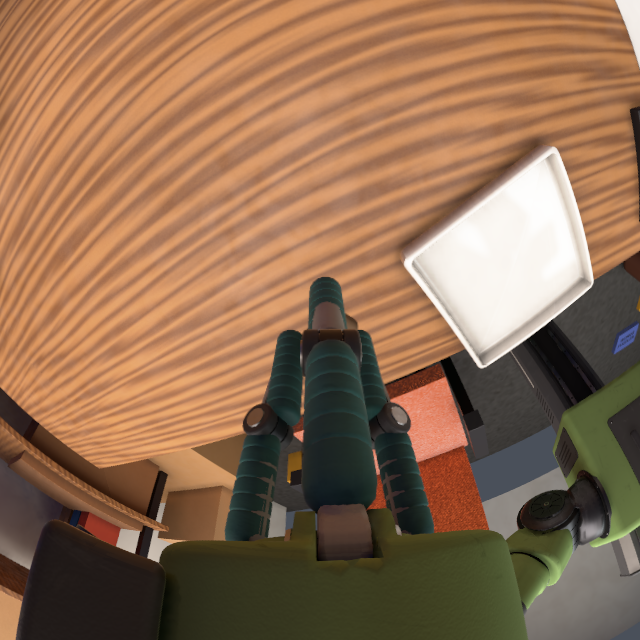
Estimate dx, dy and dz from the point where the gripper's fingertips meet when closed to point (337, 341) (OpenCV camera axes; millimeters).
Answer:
(2, -3, -54)

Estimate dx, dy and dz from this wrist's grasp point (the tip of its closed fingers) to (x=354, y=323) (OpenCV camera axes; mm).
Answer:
(13, -7, 3)

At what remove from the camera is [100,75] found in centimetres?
17.0

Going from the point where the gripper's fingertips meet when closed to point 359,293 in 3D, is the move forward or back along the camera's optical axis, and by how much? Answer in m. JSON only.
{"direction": "forward", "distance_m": 0.202}

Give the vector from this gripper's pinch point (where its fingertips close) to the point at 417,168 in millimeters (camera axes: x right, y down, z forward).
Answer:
(91, -155, 120)

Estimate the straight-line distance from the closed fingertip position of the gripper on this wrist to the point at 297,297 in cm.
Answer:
20.9

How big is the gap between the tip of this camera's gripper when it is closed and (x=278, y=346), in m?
0.022

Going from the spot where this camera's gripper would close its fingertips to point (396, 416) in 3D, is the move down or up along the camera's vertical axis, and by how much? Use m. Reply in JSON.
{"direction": "down", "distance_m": 0.026}

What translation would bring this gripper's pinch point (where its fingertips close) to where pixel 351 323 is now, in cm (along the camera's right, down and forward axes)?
(1.2, -0.7, 0.2)

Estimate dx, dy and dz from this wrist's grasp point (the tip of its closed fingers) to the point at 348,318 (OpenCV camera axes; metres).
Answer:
(0.010, -0.009, 0.002)

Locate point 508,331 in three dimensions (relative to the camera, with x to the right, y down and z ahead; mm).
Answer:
(268, 16, 365)

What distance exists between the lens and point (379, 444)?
9.9 cm

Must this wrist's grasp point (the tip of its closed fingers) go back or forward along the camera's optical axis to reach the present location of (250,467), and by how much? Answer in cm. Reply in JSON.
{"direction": "back", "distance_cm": 4.3}

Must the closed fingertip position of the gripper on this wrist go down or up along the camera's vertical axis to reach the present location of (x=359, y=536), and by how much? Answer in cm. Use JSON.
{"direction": "down", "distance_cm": 2.3}

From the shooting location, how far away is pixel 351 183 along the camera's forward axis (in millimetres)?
261

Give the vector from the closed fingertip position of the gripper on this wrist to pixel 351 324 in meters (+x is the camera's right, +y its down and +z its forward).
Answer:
(0.012, -0.007, 0.002)

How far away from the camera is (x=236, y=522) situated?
0.073m
